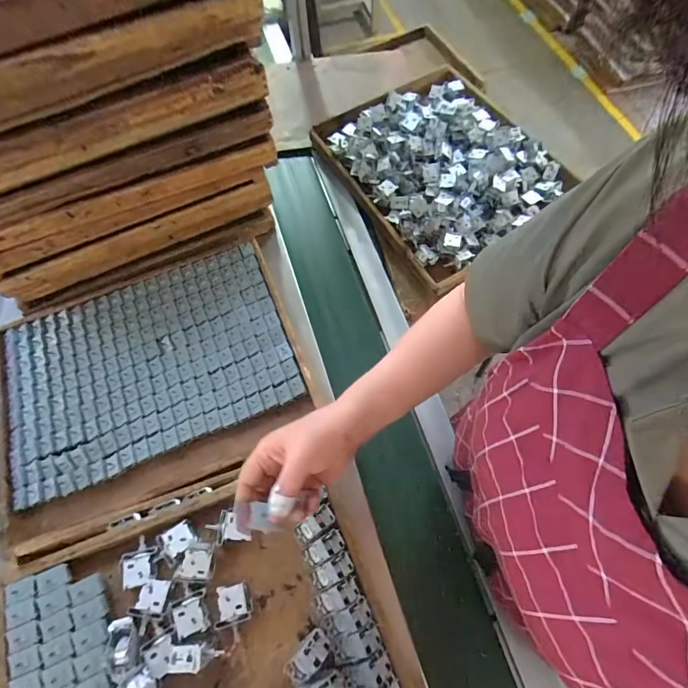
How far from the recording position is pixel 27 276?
0.634 m

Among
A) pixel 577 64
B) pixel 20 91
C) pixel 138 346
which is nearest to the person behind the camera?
pixel 20 91

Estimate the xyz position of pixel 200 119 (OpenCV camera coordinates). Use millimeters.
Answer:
(-206, -321, 552)

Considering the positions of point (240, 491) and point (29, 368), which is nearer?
point (240, 491)

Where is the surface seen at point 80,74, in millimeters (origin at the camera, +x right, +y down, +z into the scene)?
(-290, -294, 421)

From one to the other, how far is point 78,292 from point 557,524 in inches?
31.99

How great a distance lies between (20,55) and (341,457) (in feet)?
1.666

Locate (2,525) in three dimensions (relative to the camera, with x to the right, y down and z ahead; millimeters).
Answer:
(-486, 260, 516)

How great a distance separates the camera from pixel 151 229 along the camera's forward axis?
0.675 metres

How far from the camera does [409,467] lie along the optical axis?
623 mm

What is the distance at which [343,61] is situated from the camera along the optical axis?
101.8 centimetres

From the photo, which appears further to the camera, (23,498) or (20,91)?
(23,498)

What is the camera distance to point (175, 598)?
41.6 centimetres

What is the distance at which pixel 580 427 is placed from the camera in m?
0.235

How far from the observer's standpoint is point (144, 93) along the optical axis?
0.475m

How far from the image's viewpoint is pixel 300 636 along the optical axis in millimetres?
414

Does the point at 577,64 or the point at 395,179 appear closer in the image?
the point at 395,179

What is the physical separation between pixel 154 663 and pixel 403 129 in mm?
966

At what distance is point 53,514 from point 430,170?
0.915 metres

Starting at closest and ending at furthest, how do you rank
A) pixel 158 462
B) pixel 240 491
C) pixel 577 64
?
pixel 240 491 < pixel 158 462 < pixel 577 64

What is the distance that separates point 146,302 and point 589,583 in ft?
2.364

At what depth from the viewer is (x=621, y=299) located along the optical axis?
0.213 m

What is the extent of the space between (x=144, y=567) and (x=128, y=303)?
45.5 centimetres
